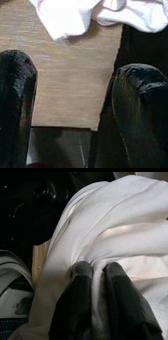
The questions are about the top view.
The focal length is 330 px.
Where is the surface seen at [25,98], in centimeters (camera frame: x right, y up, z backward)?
(-1.4, -0.3, -7.8)

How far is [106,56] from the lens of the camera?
374 mm

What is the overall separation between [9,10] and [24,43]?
4.4 centimetres

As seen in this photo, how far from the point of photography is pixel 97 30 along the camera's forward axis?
0.351 metres

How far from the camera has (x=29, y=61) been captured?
9.4cm

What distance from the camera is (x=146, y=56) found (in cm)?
38.8

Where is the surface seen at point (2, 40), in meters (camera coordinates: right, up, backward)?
(-0.090, 0.048, -0.354)

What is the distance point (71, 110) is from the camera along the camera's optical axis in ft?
1.424

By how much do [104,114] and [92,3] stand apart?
19.9cm

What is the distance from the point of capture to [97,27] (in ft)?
1.144

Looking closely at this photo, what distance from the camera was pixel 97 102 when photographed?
1.398 ft

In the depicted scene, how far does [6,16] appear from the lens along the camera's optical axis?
13.15 inches

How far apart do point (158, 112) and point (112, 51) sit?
0.299 metres

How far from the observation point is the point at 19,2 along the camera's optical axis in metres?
0.324

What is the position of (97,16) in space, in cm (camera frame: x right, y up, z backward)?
(1.3, 6.2, -30.2)
